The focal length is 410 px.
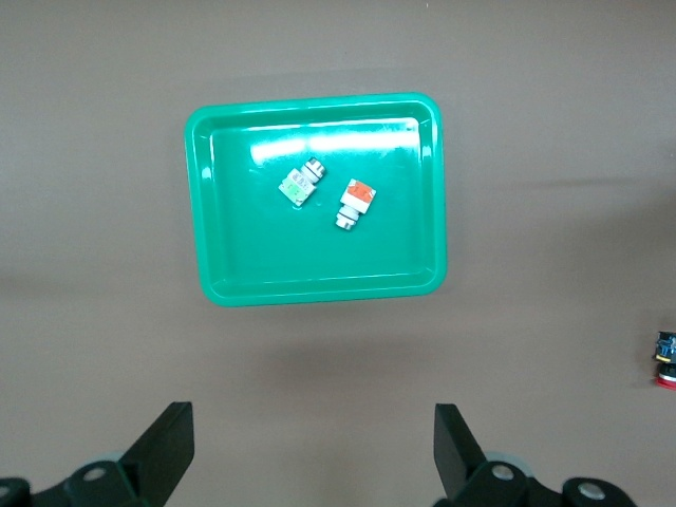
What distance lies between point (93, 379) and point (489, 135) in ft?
2.178

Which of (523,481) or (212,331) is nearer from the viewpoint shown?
(523,481)

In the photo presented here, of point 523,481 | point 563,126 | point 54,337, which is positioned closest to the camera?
point 523,481

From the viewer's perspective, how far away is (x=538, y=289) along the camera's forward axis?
0.581 meters

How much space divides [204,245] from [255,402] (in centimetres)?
24.4

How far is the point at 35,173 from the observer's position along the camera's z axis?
21.95 inches

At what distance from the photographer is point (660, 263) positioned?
0.577m

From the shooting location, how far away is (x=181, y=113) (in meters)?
0.548

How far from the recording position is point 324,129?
550mm

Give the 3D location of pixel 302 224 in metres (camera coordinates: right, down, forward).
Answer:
(-0.053, -0.047, 0.568)

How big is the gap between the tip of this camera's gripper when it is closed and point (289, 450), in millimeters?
507

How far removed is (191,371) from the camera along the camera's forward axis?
0.595m

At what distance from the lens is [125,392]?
60.0 centimetres

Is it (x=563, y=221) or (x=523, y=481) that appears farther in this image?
(x=563, y=221)

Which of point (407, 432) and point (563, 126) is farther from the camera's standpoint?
point (407, 432)

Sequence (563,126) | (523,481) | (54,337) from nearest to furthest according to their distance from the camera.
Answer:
(523,481), (563,126), (54,337)

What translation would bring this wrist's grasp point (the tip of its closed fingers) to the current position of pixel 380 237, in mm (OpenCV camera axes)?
(65, -92, 406)

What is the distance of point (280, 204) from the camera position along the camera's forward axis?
56.4 centimetres

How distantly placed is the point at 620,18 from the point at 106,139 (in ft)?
2.306

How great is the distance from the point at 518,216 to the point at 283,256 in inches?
13.04

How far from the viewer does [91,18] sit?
1.743ft

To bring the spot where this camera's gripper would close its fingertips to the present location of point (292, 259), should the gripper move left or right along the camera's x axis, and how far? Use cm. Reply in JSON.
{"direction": "left", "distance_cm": 5.9}

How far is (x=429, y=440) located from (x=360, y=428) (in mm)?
105

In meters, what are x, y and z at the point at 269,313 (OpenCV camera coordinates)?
(-0.102, 0.078, 0.584)

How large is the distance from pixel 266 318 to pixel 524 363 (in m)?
0.381

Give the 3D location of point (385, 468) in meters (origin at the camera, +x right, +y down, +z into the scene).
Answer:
(0.066, 0.319, 0.617)

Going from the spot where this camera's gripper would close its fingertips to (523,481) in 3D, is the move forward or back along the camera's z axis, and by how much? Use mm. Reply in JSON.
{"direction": "back", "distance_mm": 63}
